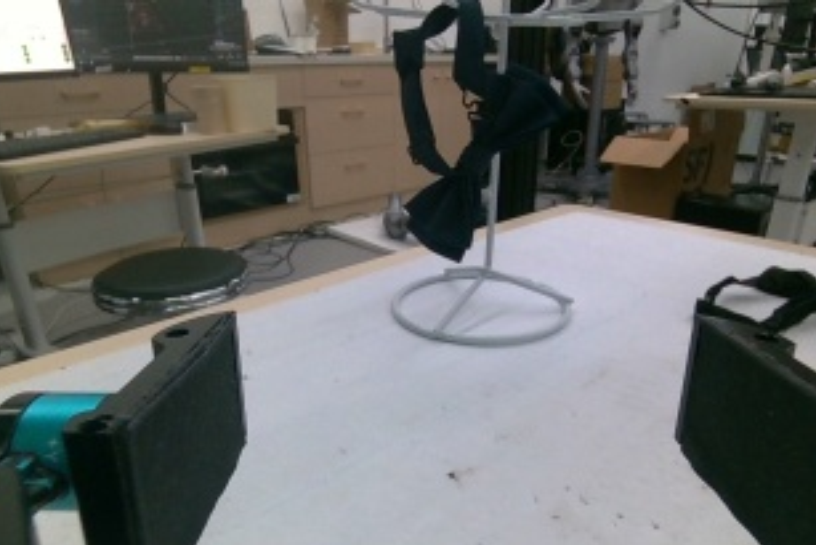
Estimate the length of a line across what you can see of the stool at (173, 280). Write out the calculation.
Actual size ≈ 29.0 cm
Edges: (94, 280), (243, 280)
Size in pixels = 243 - 94 = 149 px
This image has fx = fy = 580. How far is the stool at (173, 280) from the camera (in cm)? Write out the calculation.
Depth = focal length * actual size / size in pixels = 580 * 29.0 / 149 = 112.9 cm
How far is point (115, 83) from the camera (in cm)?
224.0
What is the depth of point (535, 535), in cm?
23.0
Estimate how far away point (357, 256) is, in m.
2.617
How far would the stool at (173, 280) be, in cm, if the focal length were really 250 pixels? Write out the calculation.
Depth = focal length * actual size / size in pixels = 250 * 29.0 / 149 = 48.7 cm
